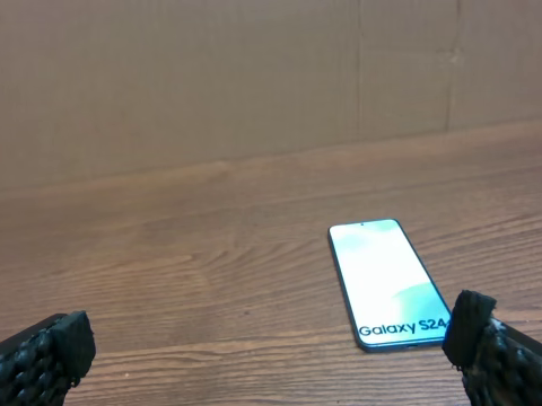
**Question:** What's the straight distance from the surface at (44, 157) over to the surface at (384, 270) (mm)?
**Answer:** 558 mm

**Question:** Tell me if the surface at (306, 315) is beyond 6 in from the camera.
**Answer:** yes

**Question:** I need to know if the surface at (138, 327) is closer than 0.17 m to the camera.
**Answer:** no

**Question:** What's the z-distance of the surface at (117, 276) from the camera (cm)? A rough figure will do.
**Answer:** 38 cm

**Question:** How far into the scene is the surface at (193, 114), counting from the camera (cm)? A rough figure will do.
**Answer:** 57 cm

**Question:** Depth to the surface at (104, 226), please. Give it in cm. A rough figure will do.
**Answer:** 48 cm

